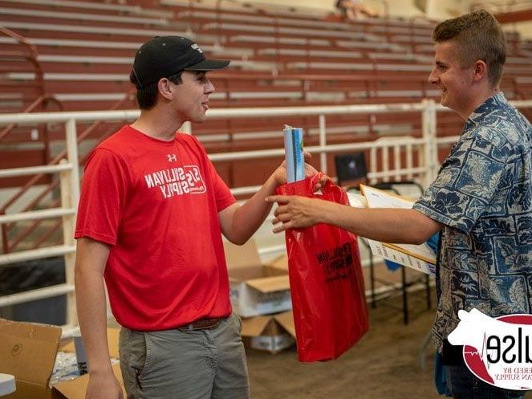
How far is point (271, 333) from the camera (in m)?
3.963
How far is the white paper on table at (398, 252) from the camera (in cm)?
206.1
